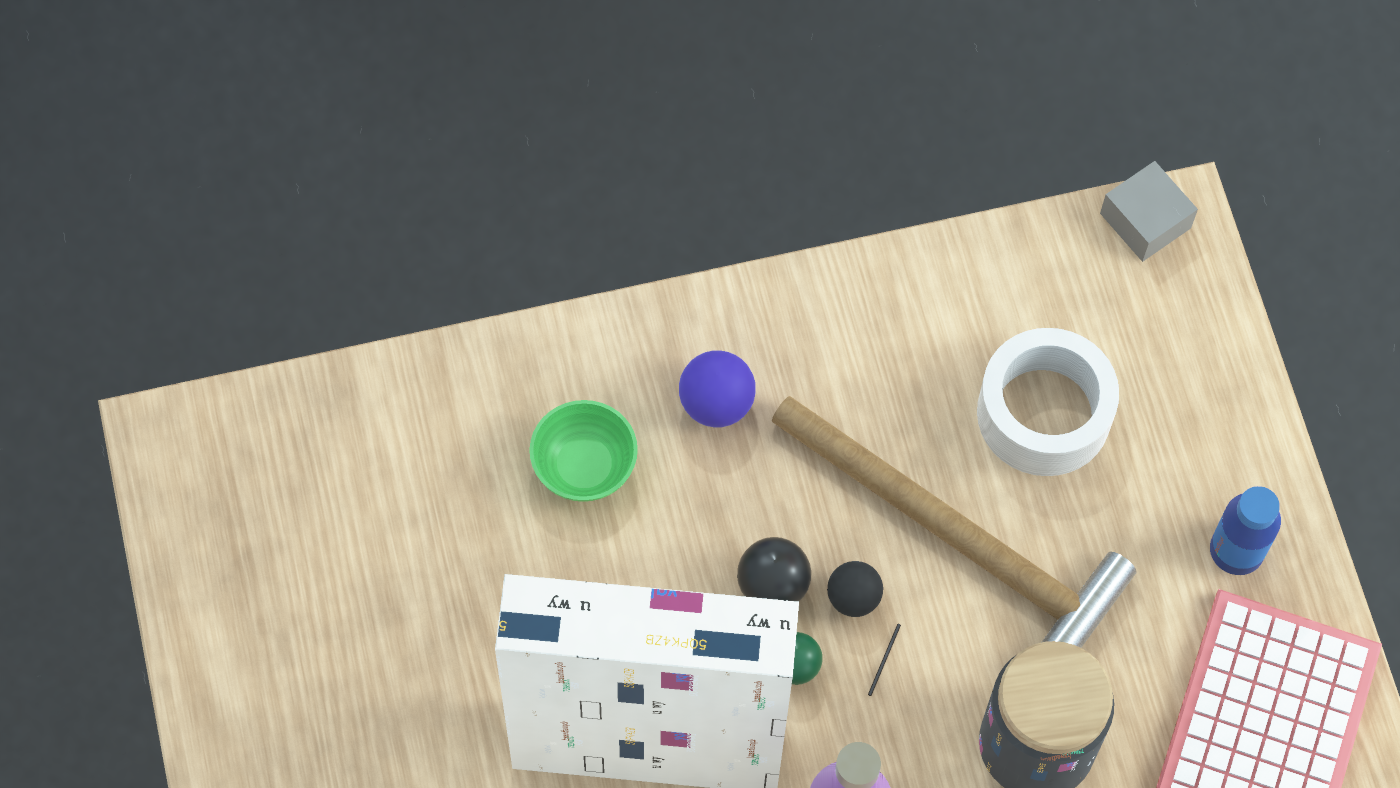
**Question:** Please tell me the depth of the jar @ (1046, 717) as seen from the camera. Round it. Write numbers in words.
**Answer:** Two hundred twenty-one centimetres

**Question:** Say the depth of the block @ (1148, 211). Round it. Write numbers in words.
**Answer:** Two hundred forty-seven centimetres

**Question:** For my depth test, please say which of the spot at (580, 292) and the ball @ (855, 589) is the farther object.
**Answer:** The spot at (580, 292)

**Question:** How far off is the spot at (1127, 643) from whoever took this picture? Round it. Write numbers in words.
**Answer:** Two hundred thirty-seven centimetres

